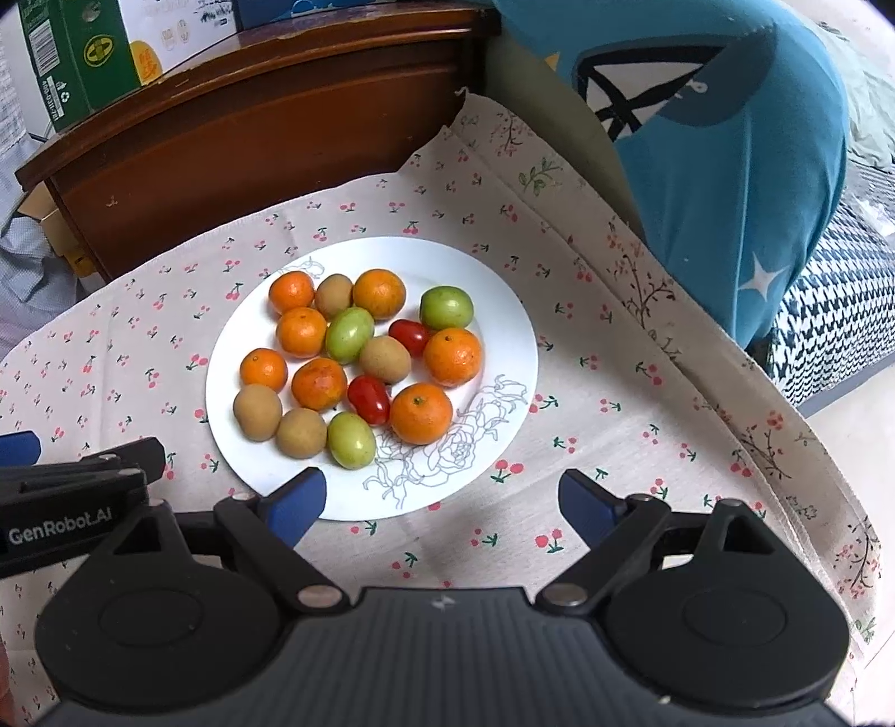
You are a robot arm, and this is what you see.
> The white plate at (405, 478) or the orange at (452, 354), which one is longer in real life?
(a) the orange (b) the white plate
b
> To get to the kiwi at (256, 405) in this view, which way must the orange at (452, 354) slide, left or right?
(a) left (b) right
a
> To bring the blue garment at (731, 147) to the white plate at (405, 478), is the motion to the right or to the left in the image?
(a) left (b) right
a
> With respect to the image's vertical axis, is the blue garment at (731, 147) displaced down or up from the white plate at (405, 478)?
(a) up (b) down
a
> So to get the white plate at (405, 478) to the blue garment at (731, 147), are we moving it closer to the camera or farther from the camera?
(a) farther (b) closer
b
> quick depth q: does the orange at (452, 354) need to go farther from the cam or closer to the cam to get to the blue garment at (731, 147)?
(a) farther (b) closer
b
